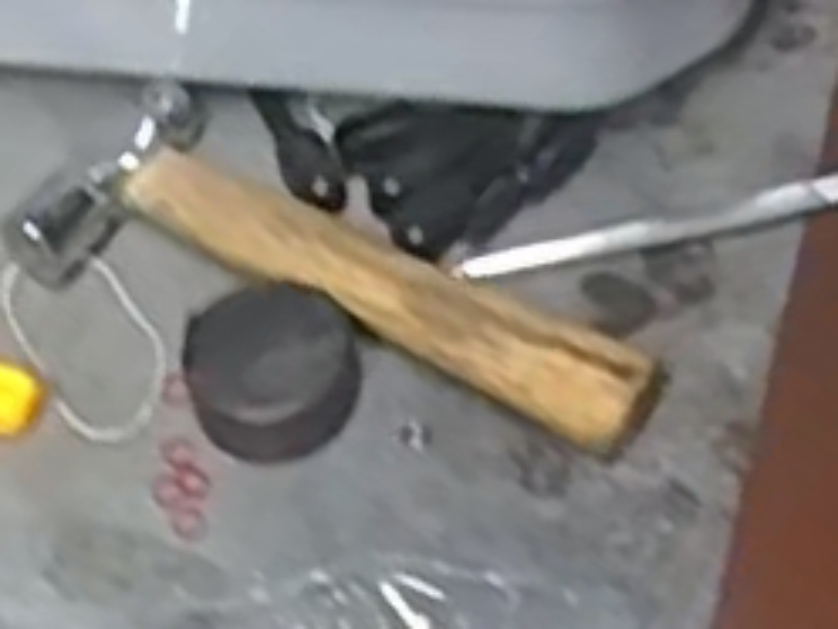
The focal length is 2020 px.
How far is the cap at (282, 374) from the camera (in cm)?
45.9
